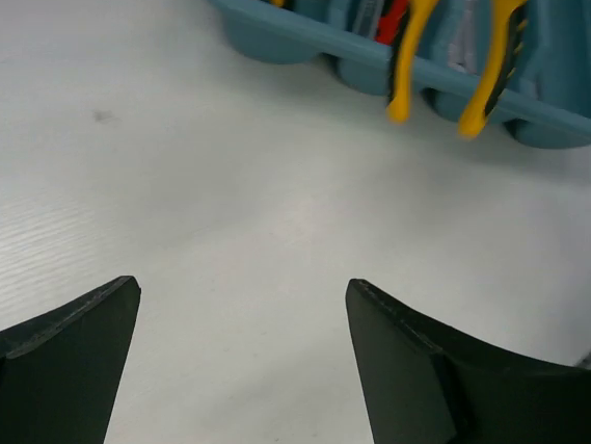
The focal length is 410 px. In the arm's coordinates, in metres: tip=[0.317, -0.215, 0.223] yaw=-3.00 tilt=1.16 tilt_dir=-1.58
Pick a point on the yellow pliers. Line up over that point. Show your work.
Yellow pliers: at (515, 5)
Spot straight below the gripper: (171, 319)
Gap right in the picture ≈ 0.111 m
Gap up in the picture ≈ 0.124 m
Picture right, in the arm's axes = (cos(yaw), sin(yaw)) = (cos(-3.00), sin(-3.00)) = (-0.990, -0.141)
Picture up, in the arm's axes = (-sin(yaw), cos(yaw)) = (0.141, -0.990)
Move = gap right × picture right + gap up × picture up = 0.111 × (-0.990, -0.141) + 0.124 × (0.141, -0.990) = (-0.092, -0.138) m
New position = tip + move = (0.317, -0.215) + (-0.092, -0.138) = (0.225, -0.353) m
Distance to move = √((-0.092)² + (-0.138)²) = 0.166 m
Lined up before moving (within 0.02 m)? 0.166 ≥ 0.02, so no
